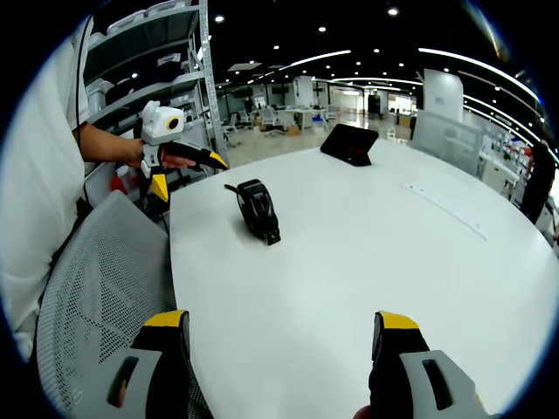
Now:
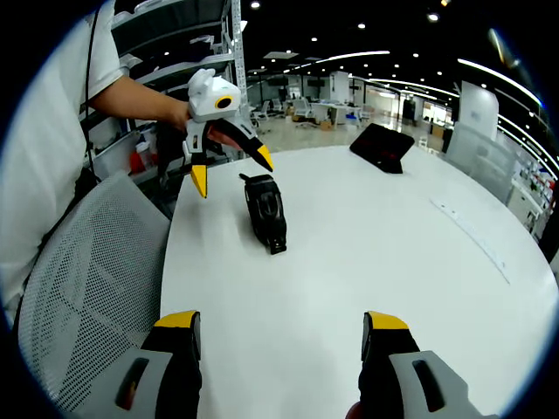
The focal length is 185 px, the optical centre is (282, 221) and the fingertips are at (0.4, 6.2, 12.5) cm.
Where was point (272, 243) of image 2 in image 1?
[268, 235]
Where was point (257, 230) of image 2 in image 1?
[252, 226]
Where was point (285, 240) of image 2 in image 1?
[278, 232]
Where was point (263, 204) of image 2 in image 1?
[256, 202]
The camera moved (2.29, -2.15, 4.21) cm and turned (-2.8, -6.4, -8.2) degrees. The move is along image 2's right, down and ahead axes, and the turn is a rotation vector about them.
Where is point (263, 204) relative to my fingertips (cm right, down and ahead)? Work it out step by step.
In image 1: (256, 202)
Lens distortion: small
With the camera's turn undone = (256, 202) rotated by (2.8, 6.4, 8.2) degrees = (280, 191)
Parallax in x = 280 - 263 = 17 px
Pixels from centre = 280 - 282 = -2 px
Depth = (focal length · move right - pixels from centre · move ahead) / parallax = (185 · 2.29 - (-2) · 4.21) / 17 = (423.65 - (-8.42)) / 17 = 432.07 / 17 = 25.4 cm
Right of the camera = (x - centre x) · depth / focal length = (263 - 282) · 25.4 / 185 = -2.6 cm
Down from the camera = (y - centre y) · depth / focal length = (204 - 221) · 25.4 / 185 = -2.3 cm
From the fingertips = (right, down, depth) - fingertips = (-2.6, -2.3, 25.4) - (0.4, 6.2, 12.5) = (-3.0, -8.5, 12.9) cm
Would closing now pinch that exact spot? no
